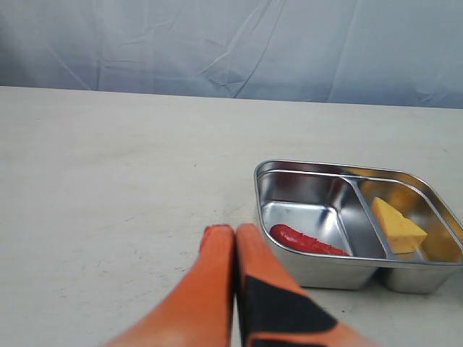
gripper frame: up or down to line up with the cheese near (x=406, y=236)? down
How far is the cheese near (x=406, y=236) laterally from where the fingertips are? 19.7 cm to the right
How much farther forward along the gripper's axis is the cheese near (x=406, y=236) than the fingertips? approximately 25.0 cm
